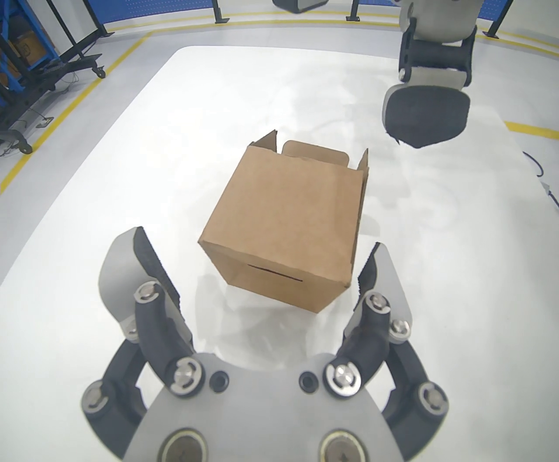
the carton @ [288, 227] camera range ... 0.108 m
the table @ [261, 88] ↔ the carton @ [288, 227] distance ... 0.321 m
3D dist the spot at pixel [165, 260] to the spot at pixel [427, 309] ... 0.231 m
